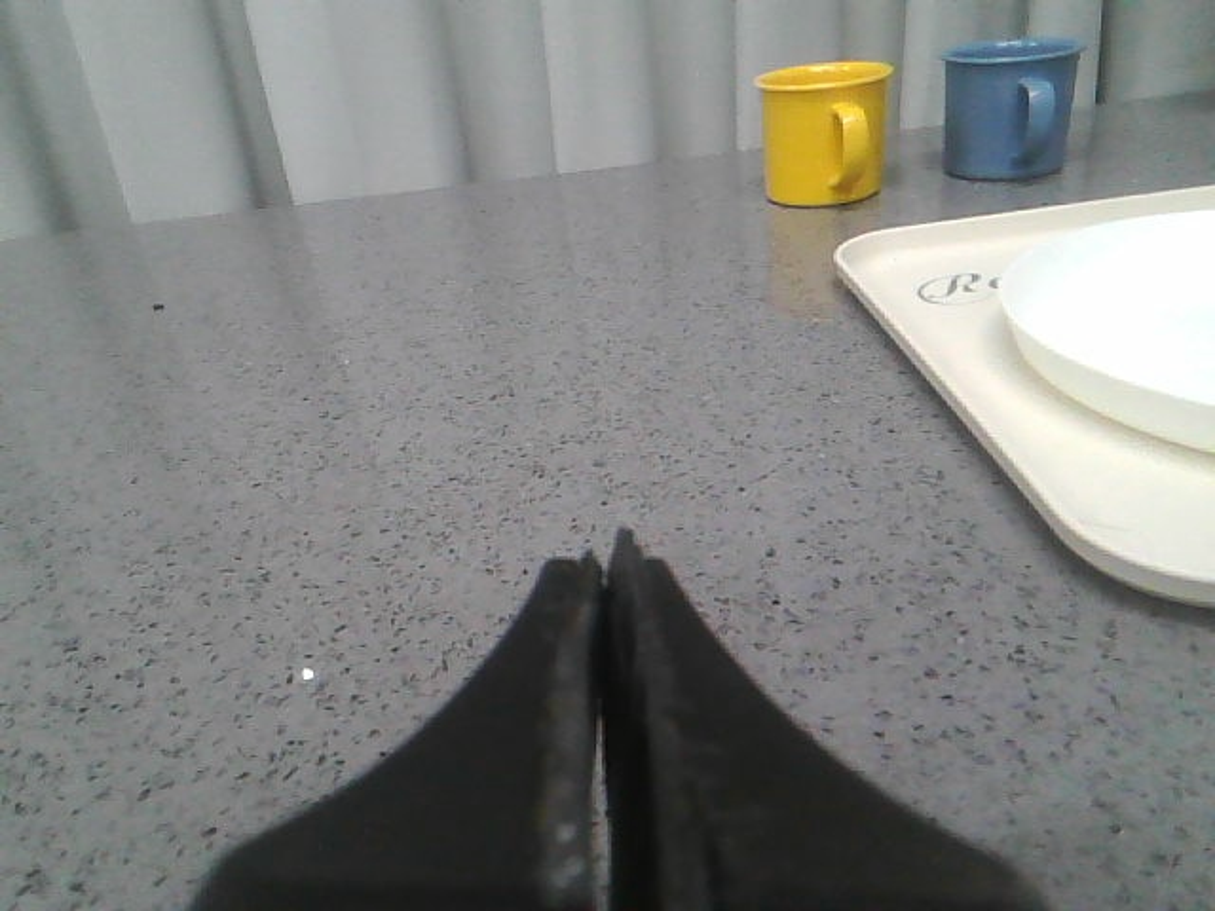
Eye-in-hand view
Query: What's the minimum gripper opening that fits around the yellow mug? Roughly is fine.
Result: To fit around the yellow mug, the fingers should spread 0.07 m.
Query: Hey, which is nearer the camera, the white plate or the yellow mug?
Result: Depth-wise, of the white plate and the yellow mug, the nearer is the white plate.
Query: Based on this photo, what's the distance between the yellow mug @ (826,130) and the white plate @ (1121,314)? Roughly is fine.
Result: From the yellow mug to the white plate it is 0.22 m.
